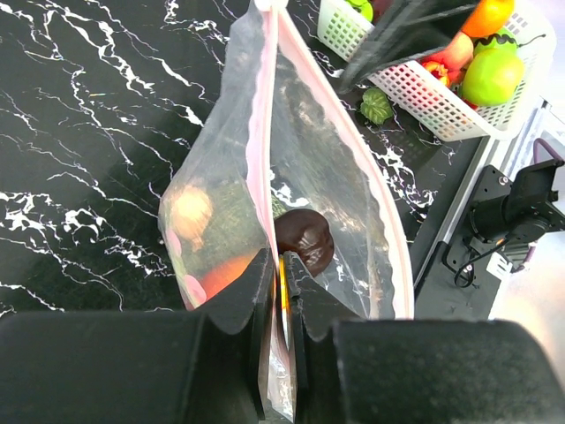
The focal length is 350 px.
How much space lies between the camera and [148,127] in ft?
1.432

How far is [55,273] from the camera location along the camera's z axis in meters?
0.375

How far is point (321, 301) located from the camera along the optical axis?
0.299 feet

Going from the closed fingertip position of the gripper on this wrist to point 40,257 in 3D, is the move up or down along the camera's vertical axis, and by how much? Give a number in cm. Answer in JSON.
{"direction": "down", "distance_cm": 2.7}

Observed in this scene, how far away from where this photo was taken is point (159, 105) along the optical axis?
446 mm

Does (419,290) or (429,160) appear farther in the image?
(429,160)

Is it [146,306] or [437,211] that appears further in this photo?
[437,211]

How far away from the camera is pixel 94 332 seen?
33 mm

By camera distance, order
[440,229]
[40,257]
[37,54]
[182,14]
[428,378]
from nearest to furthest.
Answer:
1. [428,378]
2. [40,257]
3. [37,54]
4. [182,14]
5. [440,229]

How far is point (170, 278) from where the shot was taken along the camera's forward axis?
0.406m

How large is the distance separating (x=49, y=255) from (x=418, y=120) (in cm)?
54.9

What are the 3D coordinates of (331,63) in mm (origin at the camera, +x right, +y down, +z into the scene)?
(74, -237, 535)

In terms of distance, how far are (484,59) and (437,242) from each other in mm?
272

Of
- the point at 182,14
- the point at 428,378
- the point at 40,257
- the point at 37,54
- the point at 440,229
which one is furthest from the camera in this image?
the point at 440,229

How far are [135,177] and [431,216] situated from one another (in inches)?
16.74

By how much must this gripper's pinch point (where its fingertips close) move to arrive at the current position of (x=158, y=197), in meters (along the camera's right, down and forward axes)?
(-0.152, -0.041, 0.273)

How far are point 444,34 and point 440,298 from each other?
40.8cm

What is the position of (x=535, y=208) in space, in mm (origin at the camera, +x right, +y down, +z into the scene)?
(306, -8, 414)

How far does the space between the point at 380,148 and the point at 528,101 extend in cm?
21.7

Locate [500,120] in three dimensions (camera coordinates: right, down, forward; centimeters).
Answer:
(31.8, -13.9, 50.1)

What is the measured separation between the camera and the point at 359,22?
0.435 m

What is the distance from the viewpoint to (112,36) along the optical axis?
448mm

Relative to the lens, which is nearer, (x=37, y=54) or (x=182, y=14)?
(x=37, y=54)

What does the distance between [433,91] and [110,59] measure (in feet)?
1.408

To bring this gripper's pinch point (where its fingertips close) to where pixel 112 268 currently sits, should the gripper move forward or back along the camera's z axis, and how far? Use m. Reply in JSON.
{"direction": "forward", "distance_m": 0.242}

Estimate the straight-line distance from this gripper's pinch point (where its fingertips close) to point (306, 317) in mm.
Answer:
69

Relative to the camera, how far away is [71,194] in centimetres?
39.6
